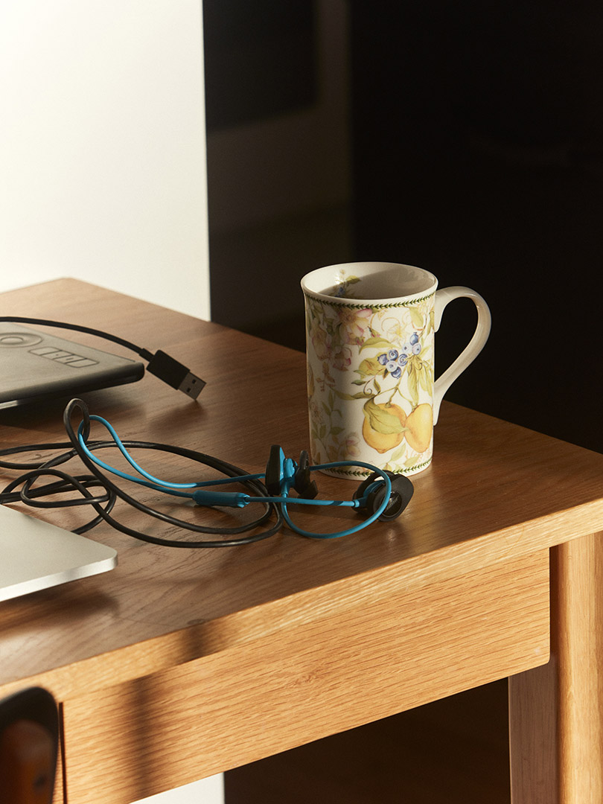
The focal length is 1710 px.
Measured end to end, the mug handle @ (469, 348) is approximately 73 mm.
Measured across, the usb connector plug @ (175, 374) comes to 15 mm.
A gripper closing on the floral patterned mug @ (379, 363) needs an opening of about 79 mm.
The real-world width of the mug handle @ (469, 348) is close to 27 mm.
